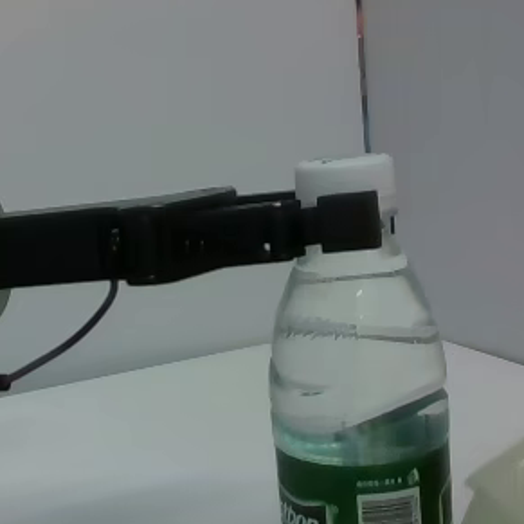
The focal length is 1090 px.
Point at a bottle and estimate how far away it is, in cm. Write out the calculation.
Position in the image: (357, 352)
Edges: (274, 429), (447, 419)
Size in pixels = √((447 - 274)² + (429 - 419)²) = 173 px
Physical size ≈ 5.8 cm
Depth = focal length × physical size / size in pixels = 1090 × 5.8 / 173 = 36.5 cm
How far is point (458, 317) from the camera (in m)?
0.799
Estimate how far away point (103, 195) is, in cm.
80.9
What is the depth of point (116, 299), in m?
0.838
